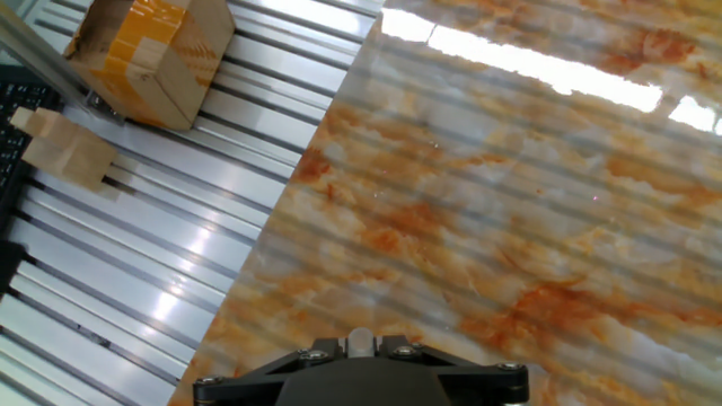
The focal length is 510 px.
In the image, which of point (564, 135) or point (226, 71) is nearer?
point (564, 135)

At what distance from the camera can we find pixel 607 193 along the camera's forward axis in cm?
53.2

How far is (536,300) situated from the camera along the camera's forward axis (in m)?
0.508

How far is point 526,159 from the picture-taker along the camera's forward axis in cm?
55.6

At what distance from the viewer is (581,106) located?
1.858ft

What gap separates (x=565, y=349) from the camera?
489 millimetres

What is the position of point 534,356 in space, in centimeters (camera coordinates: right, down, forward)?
(16.2, 14.1, 49.1)

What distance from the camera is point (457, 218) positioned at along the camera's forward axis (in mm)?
546

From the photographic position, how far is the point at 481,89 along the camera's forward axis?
1.938 ft

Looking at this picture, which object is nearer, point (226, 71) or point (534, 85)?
point (534, 85)

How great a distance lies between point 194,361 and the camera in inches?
21.06

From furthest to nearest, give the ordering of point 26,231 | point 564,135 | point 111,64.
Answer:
point 26,231, point 564,135, point 111,64

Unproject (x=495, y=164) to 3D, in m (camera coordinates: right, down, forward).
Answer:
(0.143, -0.051, 0.559)

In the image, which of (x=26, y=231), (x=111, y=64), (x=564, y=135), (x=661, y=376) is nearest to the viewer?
(x=661, y=376)

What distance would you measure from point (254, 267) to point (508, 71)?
36.6 centimetres

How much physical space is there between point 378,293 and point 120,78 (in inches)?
13.69

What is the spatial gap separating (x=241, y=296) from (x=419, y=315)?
0.628ft

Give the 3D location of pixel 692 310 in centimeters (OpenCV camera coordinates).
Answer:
(31.0, 9.5, 48.4)

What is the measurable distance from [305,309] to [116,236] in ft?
0.807

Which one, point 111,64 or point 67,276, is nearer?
point 111,64

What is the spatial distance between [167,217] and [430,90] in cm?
34.1

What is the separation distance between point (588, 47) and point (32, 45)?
1.997 ft

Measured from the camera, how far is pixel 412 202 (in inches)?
21.99
